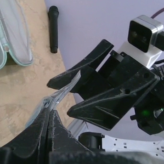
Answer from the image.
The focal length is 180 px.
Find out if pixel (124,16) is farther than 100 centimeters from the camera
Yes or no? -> no
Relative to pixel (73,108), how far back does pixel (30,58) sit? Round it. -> 31 centimeters
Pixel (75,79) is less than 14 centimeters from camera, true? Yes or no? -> no
